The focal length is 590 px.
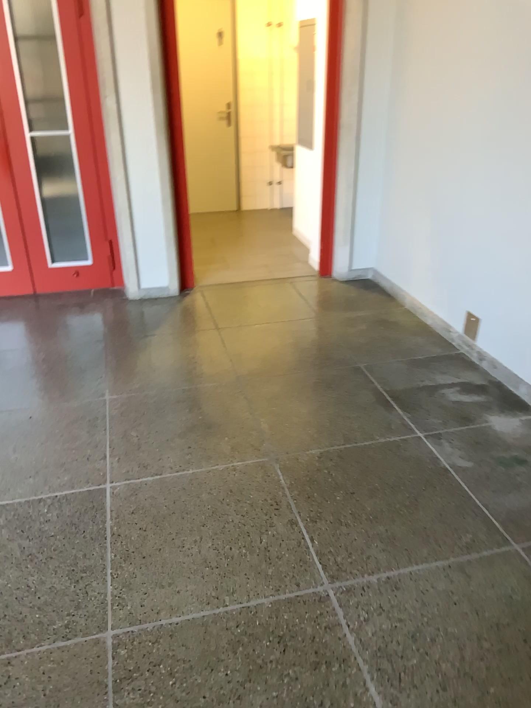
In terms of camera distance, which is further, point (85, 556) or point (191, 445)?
point (191, 445)

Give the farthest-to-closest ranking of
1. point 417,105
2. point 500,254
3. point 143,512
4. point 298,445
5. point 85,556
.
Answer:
point 417,105, point 500,254, point 298,445, point 143,512, point 85,556

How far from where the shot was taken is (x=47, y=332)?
3.66m

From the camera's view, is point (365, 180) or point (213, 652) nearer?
point (213, 652)

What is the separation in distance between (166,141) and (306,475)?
8.04ft

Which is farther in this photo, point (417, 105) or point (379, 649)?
point (417, 105)

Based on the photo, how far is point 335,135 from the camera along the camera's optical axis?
407cm

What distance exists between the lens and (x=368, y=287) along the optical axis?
4297 mm

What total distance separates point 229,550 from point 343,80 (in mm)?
3224

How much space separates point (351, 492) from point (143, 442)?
93 centimetres

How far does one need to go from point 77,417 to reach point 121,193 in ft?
5.89

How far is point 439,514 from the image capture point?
2.14 m

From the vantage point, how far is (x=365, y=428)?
265cm

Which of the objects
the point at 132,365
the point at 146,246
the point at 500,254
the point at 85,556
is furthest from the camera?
the point at 146,246

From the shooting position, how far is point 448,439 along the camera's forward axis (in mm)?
2561

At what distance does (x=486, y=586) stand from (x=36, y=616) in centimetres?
139

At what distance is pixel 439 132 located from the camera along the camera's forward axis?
334 cm

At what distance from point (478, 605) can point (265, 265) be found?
3346mm

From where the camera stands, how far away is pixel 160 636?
170 cm

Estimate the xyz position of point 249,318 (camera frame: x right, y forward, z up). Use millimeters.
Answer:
(-100, 3811, 183)

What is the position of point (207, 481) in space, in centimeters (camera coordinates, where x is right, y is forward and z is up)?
(-23, 234, -54)

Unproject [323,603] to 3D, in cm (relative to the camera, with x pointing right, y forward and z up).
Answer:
(18, 180, -79)

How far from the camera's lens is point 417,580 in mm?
1866
